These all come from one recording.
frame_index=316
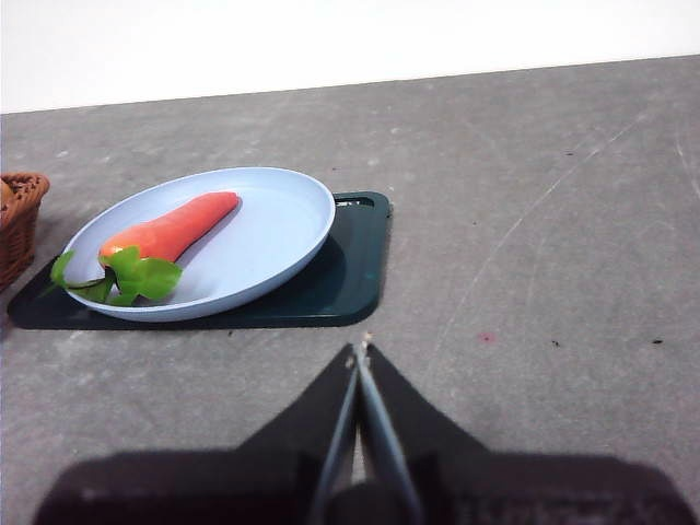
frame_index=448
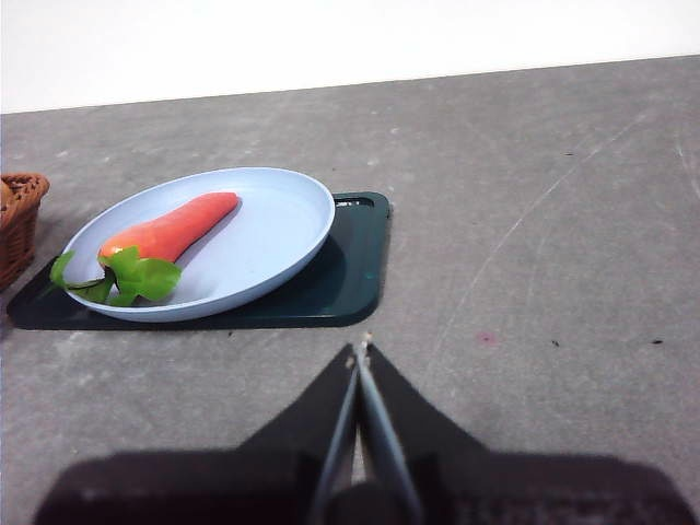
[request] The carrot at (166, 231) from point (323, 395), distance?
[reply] 29.3 centimetres
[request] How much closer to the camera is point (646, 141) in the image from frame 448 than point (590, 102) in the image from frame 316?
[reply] 9.8 centimetres
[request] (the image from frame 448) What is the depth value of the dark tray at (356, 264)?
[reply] 35.4 centimetres
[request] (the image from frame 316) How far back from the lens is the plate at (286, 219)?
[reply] 40.4 centimetres
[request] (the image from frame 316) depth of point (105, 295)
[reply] 31.4 centimetres
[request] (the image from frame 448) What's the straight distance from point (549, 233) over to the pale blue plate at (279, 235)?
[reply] 20.4 centimetres
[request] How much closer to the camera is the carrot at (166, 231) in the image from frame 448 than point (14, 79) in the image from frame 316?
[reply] 44.7 centimetres
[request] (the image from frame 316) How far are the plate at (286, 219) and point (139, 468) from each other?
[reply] 35.5 centimetres
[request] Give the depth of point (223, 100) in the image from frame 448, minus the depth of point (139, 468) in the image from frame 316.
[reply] 69.6 centimetres
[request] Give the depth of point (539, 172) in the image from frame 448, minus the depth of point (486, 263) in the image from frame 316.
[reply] 9.7 centimetres
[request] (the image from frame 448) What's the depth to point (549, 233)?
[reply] 36.3 centimetres
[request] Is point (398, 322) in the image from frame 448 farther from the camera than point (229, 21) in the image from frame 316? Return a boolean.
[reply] False
